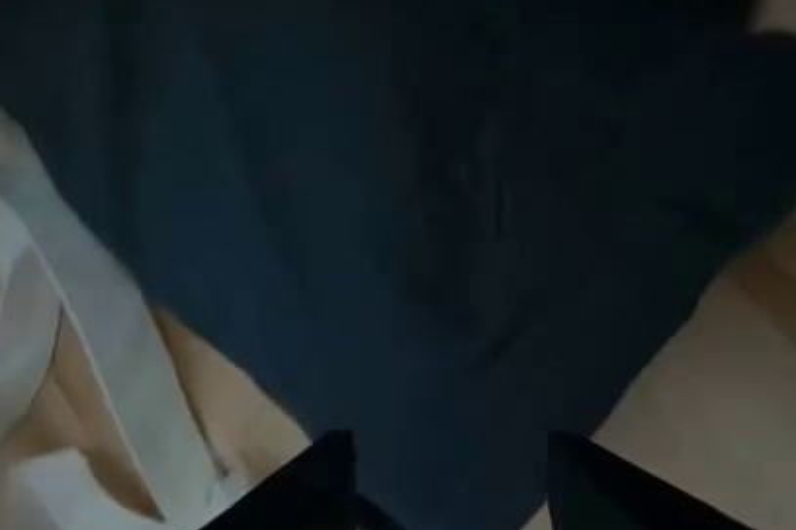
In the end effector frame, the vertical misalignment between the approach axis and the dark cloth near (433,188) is 1.2 in up.
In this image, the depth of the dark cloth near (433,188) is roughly 8.8 in.
